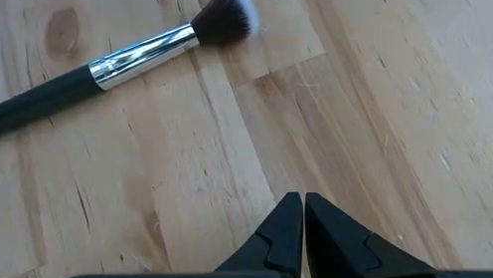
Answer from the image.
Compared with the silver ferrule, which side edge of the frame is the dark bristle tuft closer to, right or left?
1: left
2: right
2
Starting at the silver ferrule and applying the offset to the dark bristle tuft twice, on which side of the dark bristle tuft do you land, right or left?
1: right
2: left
1
